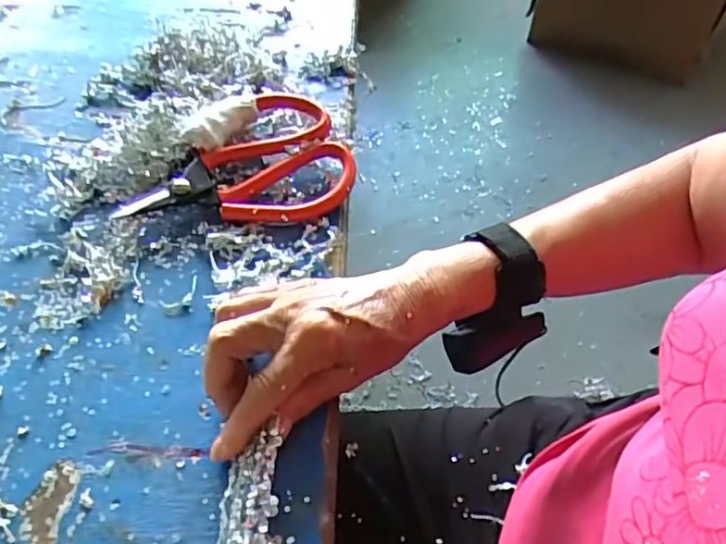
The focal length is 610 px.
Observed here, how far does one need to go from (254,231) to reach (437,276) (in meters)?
0.139

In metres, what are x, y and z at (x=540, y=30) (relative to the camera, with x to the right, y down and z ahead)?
(0.490, -0.669, 1.671)

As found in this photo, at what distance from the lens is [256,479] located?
31.0 centimetres

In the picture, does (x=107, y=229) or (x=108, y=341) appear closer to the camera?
(x=108, y=341)

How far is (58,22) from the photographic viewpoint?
1.987 ft

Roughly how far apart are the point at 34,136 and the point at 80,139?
4.0cm

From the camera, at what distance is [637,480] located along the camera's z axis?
295 millimetres

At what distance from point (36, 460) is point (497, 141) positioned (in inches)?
53.89

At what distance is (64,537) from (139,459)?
4.9 centimetres

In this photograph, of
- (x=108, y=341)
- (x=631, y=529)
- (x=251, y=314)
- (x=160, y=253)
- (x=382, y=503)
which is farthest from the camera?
(x=382, y=503)

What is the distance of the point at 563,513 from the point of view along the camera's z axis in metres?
0.366

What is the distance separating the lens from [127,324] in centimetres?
38.4

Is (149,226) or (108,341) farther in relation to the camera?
(149,226)

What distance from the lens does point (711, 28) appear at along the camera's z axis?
1.525 m

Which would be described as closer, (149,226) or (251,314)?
(251,314)

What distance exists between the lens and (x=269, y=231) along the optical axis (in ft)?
1.392

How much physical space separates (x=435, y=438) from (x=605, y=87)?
1451 mm

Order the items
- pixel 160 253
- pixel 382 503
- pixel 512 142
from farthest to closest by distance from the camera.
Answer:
pixel 512 142, pixel 382 503, pixel 160 253

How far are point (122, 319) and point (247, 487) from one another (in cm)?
14.6

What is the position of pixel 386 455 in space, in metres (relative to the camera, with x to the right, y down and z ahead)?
(0.021, 0.162, 0.534)

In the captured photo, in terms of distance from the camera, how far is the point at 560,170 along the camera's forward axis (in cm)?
147.4

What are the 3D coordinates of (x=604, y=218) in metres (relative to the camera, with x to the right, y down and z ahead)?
(0.156, -0.034, 0.390)

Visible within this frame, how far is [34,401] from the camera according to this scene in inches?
13.85
